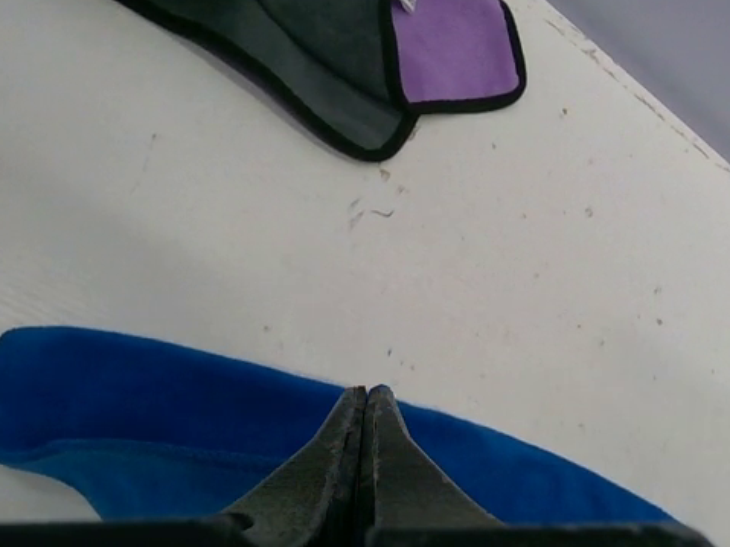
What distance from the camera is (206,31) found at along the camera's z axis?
0.359 metres

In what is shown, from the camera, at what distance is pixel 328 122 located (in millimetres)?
379

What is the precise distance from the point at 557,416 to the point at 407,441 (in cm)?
33.3

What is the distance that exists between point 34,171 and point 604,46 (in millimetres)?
468

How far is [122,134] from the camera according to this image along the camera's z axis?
1.102ft

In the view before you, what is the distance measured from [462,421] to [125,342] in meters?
0.202

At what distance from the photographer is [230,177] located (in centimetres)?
35.4

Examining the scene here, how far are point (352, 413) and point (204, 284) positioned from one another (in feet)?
0.751

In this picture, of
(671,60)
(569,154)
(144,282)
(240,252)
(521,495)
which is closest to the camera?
(144,282)

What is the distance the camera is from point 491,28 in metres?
0.451

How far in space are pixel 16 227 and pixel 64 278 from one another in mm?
33

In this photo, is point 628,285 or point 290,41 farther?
point 628,285

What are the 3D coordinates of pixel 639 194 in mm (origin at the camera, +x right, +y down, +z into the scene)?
(236, -68, 498)

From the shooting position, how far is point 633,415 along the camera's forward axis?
0.434m

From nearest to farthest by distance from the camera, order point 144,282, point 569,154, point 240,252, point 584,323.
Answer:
1. point 144,282
2. point 240,252
3. point 584,323
4. point 569,154

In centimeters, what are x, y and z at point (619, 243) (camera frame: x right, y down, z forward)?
(20.8, -2.5, 47.3)

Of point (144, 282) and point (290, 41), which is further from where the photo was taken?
point (290, 41)

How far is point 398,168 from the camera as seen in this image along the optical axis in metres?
0.404

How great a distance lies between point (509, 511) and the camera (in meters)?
0.370

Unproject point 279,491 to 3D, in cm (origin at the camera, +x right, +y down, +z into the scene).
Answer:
(-1.2, 3.1, 8.3)

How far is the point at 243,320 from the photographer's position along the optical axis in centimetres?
33.6

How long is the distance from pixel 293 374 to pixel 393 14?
0.259m

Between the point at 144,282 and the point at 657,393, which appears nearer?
the point at 144,282
